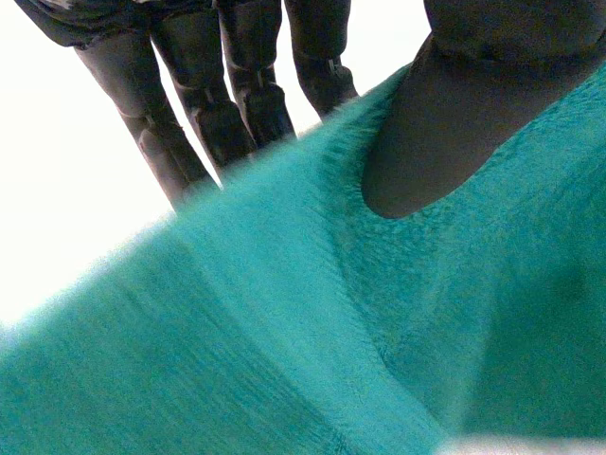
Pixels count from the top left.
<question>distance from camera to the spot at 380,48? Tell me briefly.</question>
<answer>The camera is 74.1 centimetres from the spot at 380,48.</answer>
